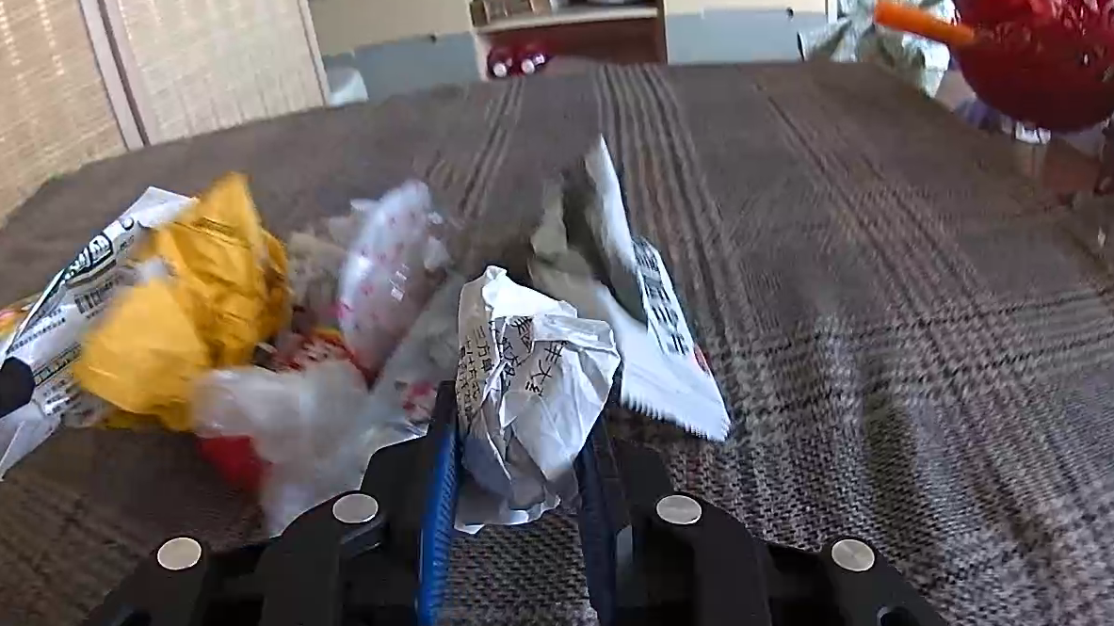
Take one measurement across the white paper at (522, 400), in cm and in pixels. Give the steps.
Physical span: about 2.7 cm
Opposite edges: (457, 397), (603, 405)
Span in pixels = sqrt((603 - 457)^2 + (405 - 397)^2) = 146 px
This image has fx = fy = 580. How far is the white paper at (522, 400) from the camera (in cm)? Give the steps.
Distance from the camera = focal length * physical span / span in pixels = 580 * 2.7 / 146 = 10.7 cm
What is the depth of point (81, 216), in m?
0.450
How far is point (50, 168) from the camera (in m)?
0.637
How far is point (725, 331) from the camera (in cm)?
20.8
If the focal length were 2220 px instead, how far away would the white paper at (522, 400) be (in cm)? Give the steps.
Distance from the camera = focal length * physical span / span in pixels = 2220 * 2.7 / 146 = 41.1 cm
